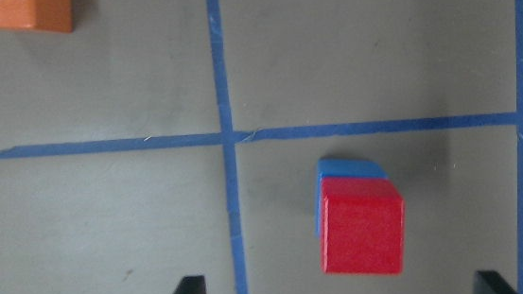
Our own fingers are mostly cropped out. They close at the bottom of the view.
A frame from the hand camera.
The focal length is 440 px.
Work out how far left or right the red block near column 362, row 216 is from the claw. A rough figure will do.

right 1 inch

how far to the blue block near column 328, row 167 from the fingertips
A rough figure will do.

7 inches

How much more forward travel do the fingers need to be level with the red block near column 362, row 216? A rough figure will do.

4 inches

